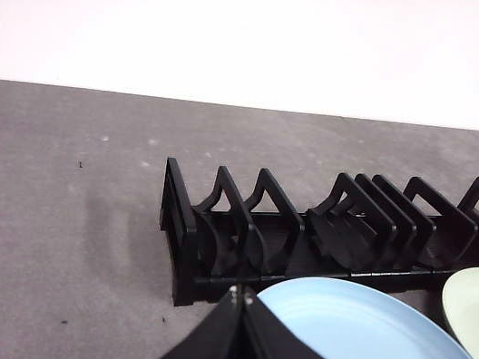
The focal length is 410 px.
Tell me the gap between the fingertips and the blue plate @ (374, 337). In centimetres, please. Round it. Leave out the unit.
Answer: 28
